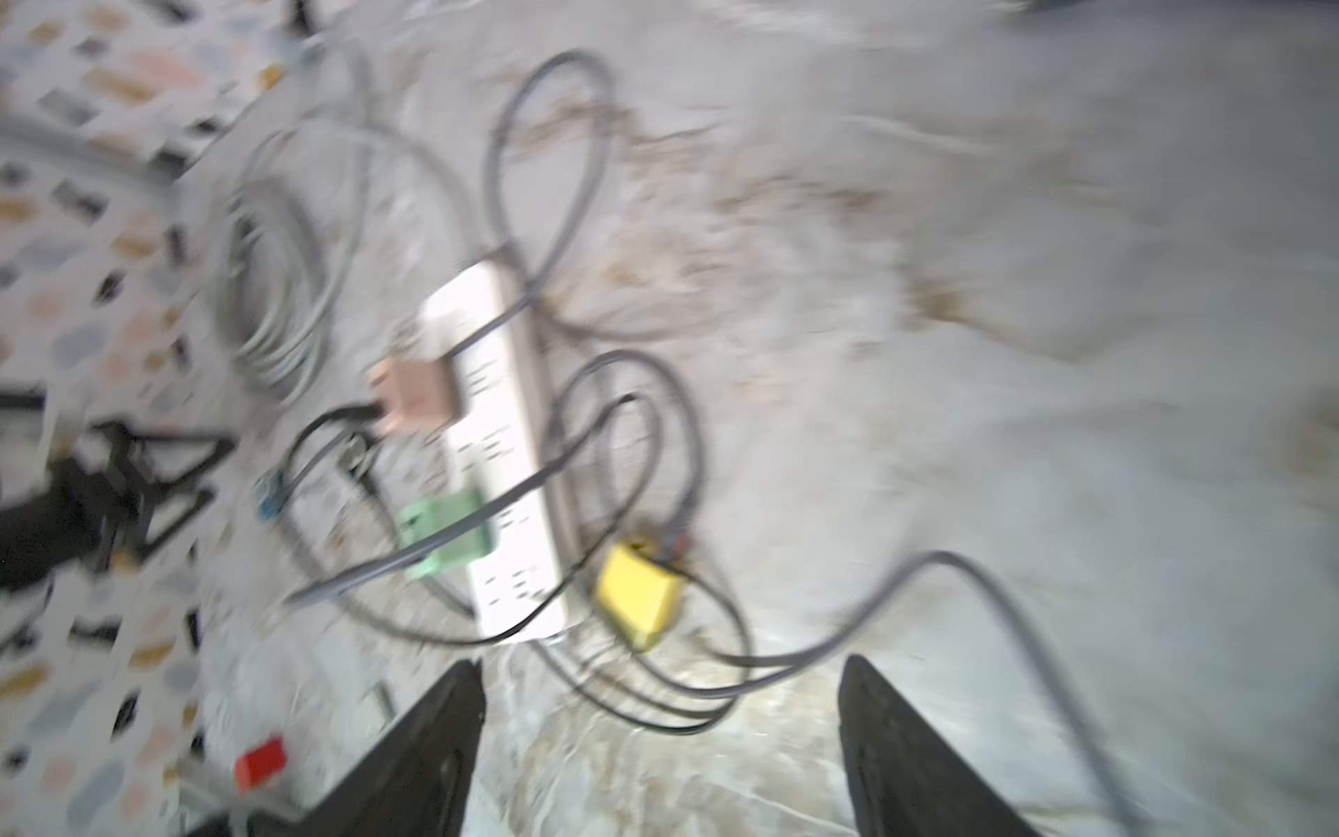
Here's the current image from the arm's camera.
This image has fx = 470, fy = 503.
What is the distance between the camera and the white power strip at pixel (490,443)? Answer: 0.307 meters
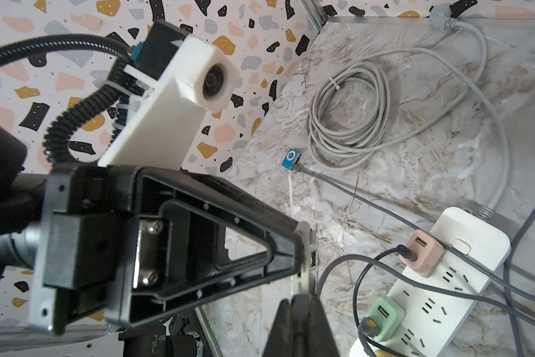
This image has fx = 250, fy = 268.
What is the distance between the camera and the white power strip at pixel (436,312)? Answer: 0.282 meters
